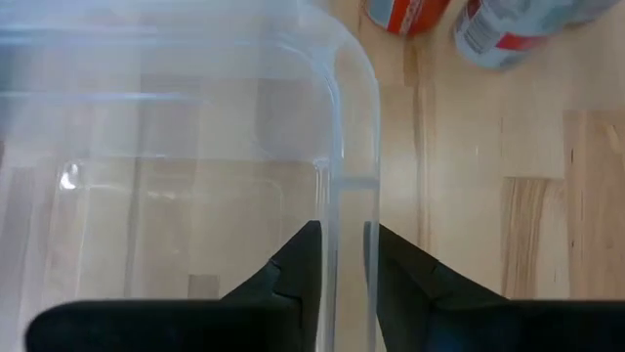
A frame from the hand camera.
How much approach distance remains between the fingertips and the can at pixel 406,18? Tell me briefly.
The can at pixel 406,18: 137 mm.
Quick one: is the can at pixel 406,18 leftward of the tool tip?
no
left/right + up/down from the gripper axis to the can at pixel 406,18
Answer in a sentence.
The gripper should go 50 mm to the right and 85 mm up.
